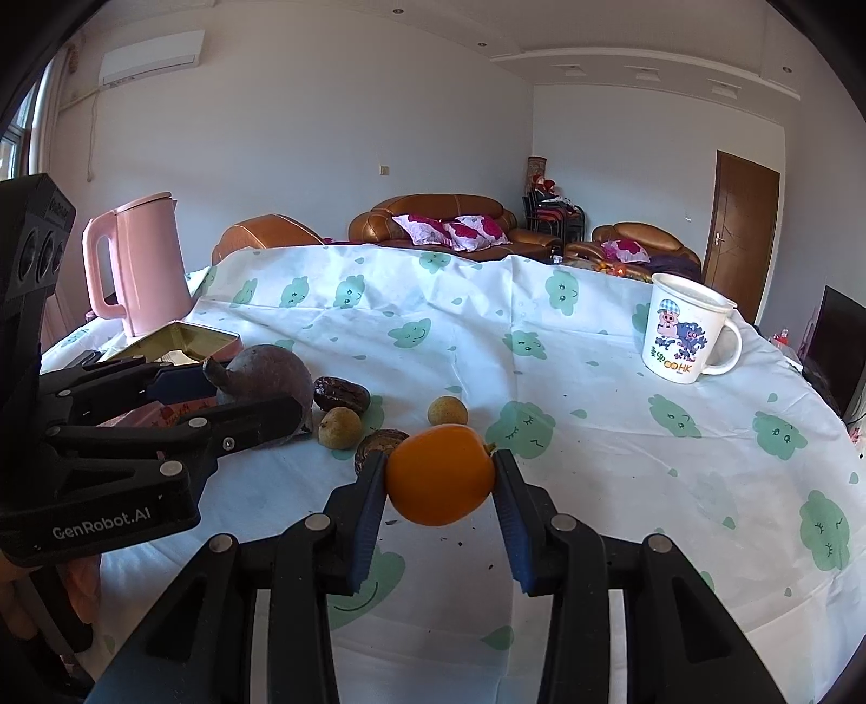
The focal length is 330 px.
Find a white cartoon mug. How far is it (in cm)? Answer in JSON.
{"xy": [687, 321], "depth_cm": 25.3}
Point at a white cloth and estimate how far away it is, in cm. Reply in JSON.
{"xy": [521, 338], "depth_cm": 35.2}
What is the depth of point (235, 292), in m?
0.463
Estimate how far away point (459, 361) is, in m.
0.306
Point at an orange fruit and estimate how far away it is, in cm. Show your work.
Location: (440, 473)
Edges: (391, 498), (488, 452)
Span in pixels = √((488 − 391)² + (498 − 452)²) = 107 px
Physical span ≈ 3.6 cm
Distance = focal length × physical span ÷ span in pixels = 330 × 3.6 ÷ 107 = 11.1 cm
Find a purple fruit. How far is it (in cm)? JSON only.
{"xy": [263, 370], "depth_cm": 12.7}
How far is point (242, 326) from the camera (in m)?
0.355
